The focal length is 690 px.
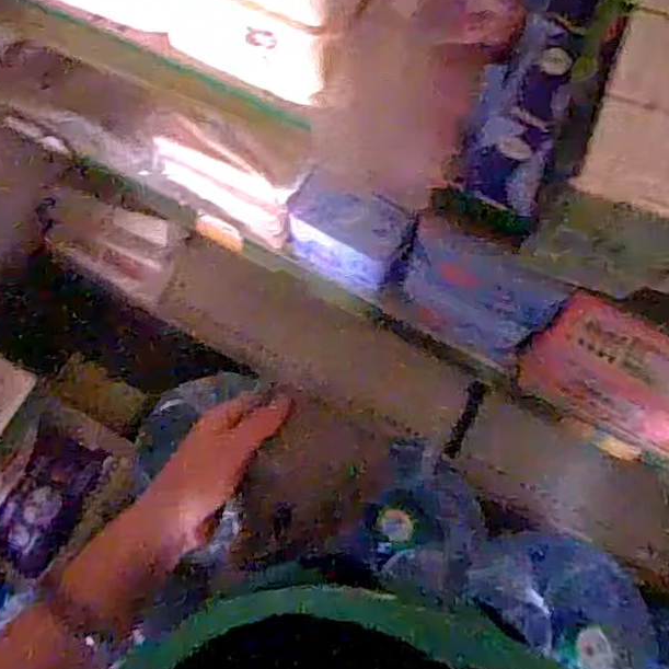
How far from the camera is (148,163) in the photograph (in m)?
1.010

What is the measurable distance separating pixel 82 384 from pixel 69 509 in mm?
260

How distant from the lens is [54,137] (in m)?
1.138

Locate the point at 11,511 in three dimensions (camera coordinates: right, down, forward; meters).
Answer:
(-0.571, 0.312, 1.196)

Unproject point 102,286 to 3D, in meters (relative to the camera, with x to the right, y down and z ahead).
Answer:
(-0.470, -0.098, 1.358)

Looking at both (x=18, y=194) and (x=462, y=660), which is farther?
(x=18, y=194)

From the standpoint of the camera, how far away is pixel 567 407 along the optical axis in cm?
98.8

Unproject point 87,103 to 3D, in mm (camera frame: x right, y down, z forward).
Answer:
(-435, -406, 1165)

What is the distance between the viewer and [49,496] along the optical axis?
4.094ft

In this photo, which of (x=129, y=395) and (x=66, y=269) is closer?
(x=66, y=269)

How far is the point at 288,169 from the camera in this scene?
877mm

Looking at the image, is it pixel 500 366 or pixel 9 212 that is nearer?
pixel 500 366

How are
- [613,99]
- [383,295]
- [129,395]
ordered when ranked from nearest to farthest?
1. [613,99]
2. [383,295]
3. [129,395]

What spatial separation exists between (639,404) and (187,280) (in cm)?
88.0

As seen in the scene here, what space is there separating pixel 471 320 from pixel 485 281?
0.076 metres

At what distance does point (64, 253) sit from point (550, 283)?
2.860 feet

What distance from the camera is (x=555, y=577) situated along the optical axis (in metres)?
1.008

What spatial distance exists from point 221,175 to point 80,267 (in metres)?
0.509

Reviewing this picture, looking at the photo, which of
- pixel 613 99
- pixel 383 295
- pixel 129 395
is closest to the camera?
pixel 613 99

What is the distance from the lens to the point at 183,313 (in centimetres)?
143.9

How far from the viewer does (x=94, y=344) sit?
1.387m

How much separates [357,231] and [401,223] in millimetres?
62

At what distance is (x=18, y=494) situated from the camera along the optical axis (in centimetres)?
120.7
